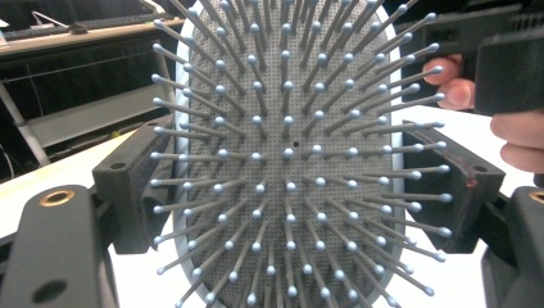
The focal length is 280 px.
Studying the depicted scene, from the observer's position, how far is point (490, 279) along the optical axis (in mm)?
70

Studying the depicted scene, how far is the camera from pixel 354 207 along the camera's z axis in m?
0.087

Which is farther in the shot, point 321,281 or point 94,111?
point 94,111

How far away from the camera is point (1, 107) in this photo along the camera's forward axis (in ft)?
4.019

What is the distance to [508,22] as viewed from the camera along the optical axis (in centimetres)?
14.6

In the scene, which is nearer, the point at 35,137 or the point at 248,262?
the point at 248,262

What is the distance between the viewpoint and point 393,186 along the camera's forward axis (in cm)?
8.8

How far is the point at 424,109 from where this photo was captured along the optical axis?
461mm

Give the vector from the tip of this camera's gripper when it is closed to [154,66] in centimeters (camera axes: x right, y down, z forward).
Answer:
(-73.9, -54.7, 162.1)

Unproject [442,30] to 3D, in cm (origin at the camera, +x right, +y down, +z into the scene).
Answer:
(9.7, -7.1, 15.8)

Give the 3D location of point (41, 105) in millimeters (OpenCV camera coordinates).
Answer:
(-1142, -242, 1368)

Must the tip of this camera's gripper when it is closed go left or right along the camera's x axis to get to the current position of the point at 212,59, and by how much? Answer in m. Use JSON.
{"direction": "left", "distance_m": 0.023}

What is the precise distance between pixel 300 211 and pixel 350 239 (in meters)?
0.018

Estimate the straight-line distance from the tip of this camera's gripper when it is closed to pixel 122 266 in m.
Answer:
0.208

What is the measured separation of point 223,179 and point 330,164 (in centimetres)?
3.3

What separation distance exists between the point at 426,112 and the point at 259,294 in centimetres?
46.0

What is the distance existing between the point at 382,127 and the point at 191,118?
0.195ft

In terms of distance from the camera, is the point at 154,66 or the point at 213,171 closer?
the point at 213,171

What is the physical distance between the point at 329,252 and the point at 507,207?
0.045m

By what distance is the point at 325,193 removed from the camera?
3.39 inches

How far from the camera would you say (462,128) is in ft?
1.319

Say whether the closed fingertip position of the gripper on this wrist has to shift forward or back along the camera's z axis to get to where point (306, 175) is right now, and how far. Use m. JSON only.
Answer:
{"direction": "back", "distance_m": 0.022}

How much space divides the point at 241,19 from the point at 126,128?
2192mm

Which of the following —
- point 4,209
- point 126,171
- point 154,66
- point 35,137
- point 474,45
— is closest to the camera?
point 126,171

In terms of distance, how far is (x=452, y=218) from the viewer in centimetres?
7.7

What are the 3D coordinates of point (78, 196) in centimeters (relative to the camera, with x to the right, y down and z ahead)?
(-4.5, 1.0, 6.4)

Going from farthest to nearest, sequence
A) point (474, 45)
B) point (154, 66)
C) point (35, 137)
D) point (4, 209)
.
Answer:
point (154, 66) > point (35, 137) > point (4, 209) > point (474, 45)
